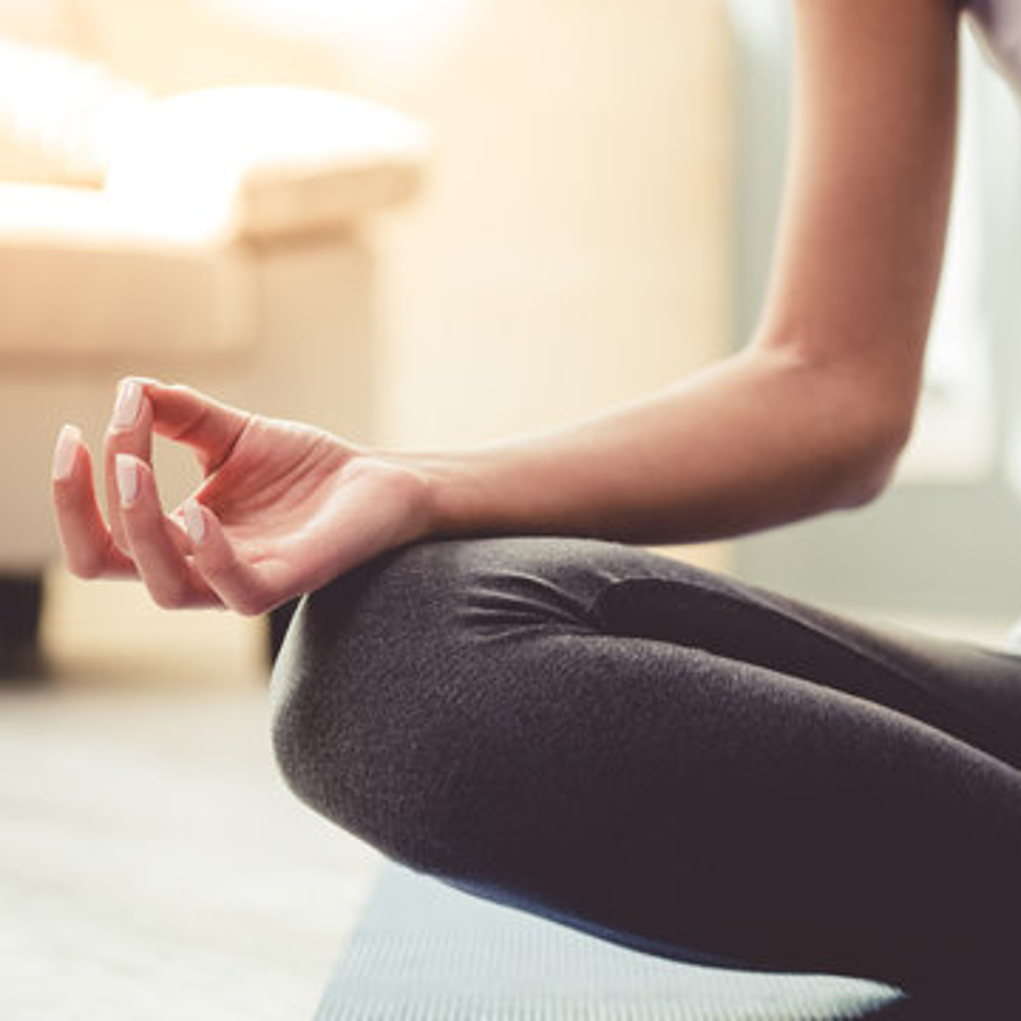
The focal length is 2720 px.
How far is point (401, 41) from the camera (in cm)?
397.7
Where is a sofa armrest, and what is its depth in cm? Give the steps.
Pixel: (265, 163)
Edge pixels: (109, 171), (426, 154)
Span in the image = √((426 − 109)² + (171 − 154)²) = 317 px
True span ≈ 33.4 cm
Distance = focal length × true span / span in the image = 2720 × 33.4 / 317 = 286.6 cm
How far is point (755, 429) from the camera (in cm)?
137.9
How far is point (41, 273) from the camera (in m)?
2.703
